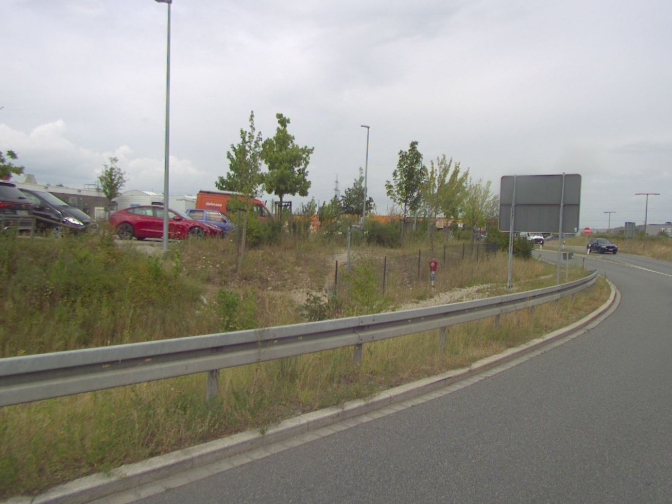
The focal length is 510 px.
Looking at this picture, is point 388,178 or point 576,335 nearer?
point 576,335

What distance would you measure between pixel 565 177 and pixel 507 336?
1153 centimetres

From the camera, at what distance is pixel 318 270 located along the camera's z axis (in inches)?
690

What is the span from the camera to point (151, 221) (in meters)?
20.0

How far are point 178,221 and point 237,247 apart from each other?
5.05 meters

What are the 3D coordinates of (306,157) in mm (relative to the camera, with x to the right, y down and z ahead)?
(-1236, -3737, 20936)

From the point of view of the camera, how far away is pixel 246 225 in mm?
18497

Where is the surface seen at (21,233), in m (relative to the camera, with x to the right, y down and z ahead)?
(-7.54, -0.42, 12.00)

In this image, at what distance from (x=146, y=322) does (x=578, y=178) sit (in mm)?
14684

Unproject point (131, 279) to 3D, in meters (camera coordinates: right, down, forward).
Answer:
(-5.41, 0.69, 13.29)

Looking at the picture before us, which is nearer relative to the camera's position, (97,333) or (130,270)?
(97,333)

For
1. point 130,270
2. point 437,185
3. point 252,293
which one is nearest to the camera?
point 130,270

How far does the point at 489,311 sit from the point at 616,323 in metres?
4.60

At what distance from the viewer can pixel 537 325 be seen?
33.0ft

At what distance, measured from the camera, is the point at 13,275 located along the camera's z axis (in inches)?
428

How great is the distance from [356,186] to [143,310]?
99.6 feet

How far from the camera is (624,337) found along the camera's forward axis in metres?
9.25

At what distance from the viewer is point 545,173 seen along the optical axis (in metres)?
18.5

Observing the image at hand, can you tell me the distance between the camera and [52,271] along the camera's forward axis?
36.1 ft

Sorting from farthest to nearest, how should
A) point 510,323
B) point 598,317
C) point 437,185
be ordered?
1. point 437,185
2. point 598,317
3. point 510,323

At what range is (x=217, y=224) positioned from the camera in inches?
738

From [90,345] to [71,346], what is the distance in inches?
13.9

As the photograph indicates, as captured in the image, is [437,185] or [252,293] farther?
[437,185]
